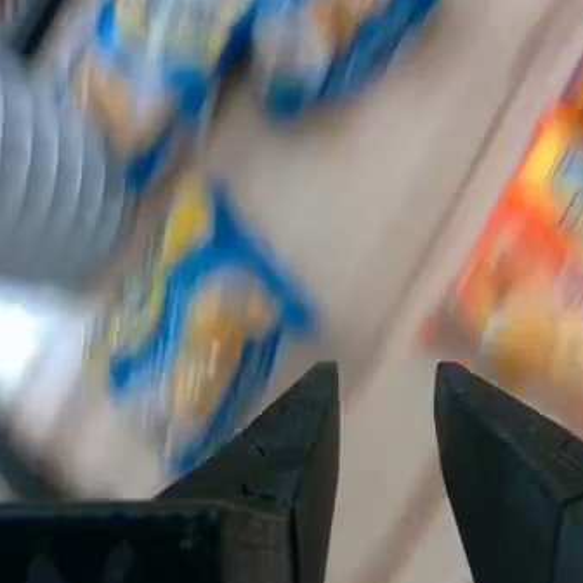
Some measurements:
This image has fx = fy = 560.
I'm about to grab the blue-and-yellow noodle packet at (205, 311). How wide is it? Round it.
10 cm

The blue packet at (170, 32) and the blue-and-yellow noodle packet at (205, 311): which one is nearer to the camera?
the blue-and-yellow noodle packet

